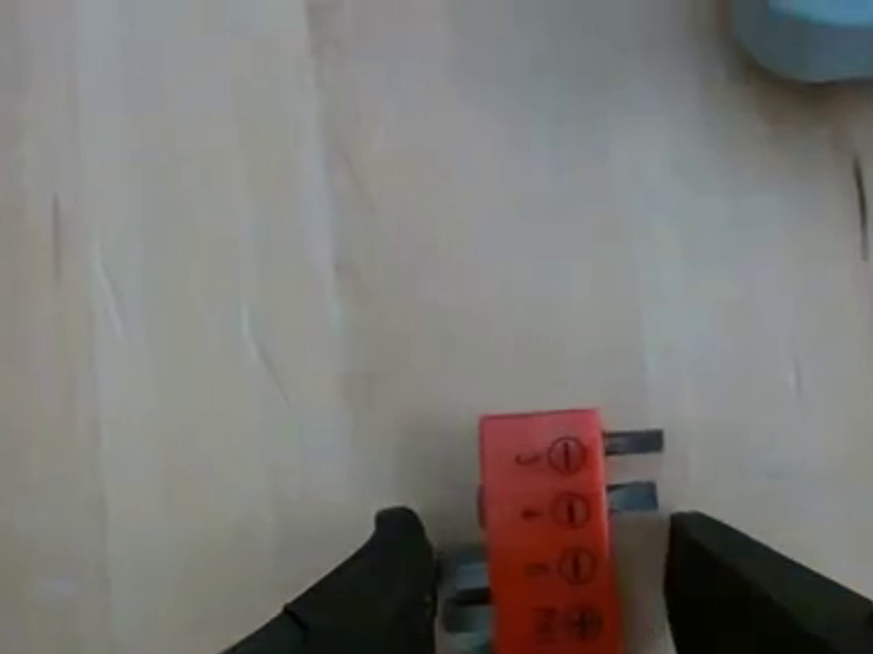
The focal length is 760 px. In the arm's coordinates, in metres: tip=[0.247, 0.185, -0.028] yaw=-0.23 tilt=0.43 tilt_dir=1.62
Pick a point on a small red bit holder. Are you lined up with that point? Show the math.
Small red bit holder: at (557, 592)
Going straight down, the gripper lands at: (568, 550)
Error right in the picture ≈ 0.000 m
Error up in the picture ≈ -0.003 m
Picture right, in the arm's axes = (cos(yaw), sin(yaw)) = (cos(-0.23), sin(-0.23)) = (0.974, -0.228)
Picture up, in the arm's axes = (-sin(yaw), cos(yaw)) = (0.228, 0.974)
Move = error right × picture right + error up × picture up = 0.000 × (0.974, -0.228) + (-0.003) × (0.228, 0.974) = (-0.001, -0.003) m
Goal = tip + move = (0.247, 0.185) + (-0.001, -0.003) = (0.246, 0.182) m
Length of the move = √((-0.001)² + (-0.003)²) = 0.003 m
Lined up (within 0.02 m)? 0.003 < 0.02, so yes
